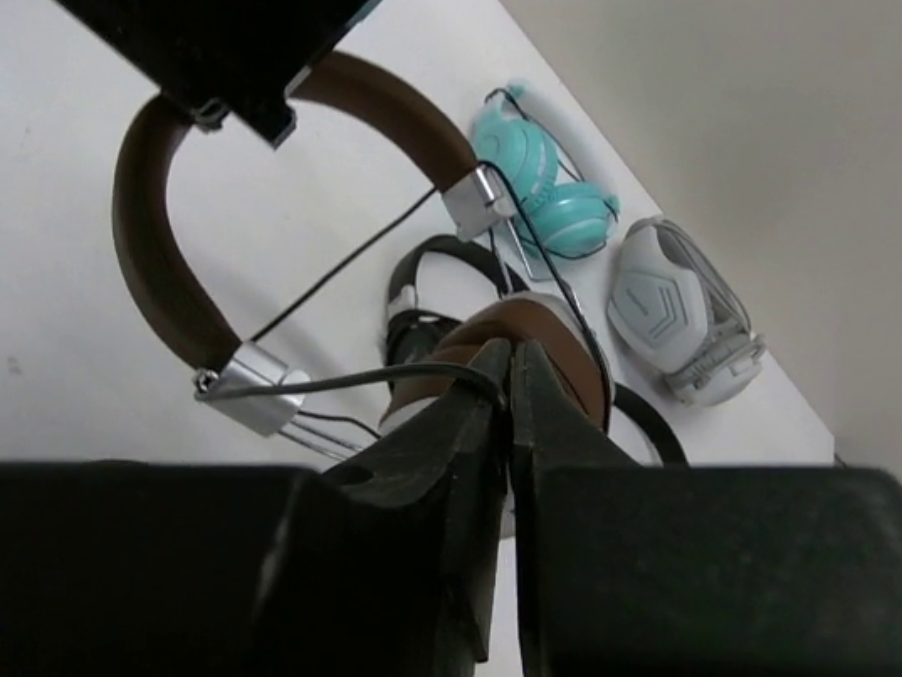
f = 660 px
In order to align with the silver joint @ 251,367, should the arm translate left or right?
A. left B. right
A. left

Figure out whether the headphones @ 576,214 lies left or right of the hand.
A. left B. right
B. right

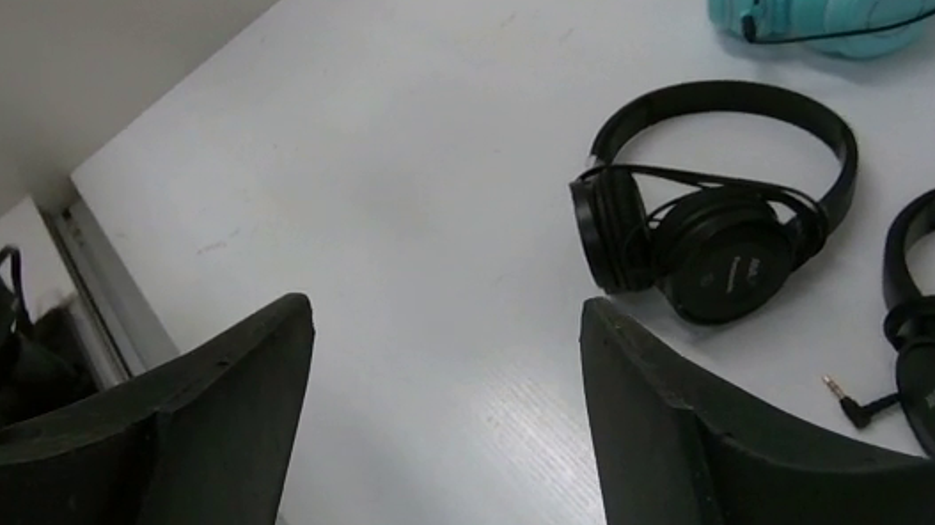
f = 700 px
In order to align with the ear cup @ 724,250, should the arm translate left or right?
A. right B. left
A. right

